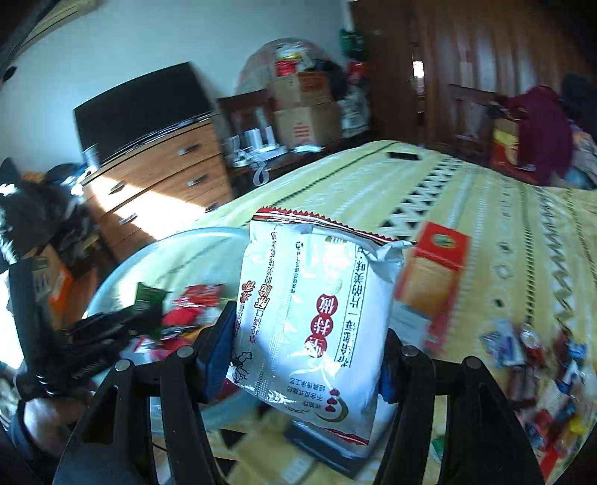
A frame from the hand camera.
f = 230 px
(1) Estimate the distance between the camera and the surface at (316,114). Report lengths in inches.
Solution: About 54.9 inches
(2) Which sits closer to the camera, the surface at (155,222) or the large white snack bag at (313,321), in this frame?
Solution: The large white snack bag at (313,321)
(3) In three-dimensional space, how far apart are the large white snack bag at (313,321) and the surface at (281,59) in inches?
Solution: About 75.4 inches
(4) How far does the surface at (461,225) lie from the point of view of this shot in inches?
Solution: About 19.8 inches
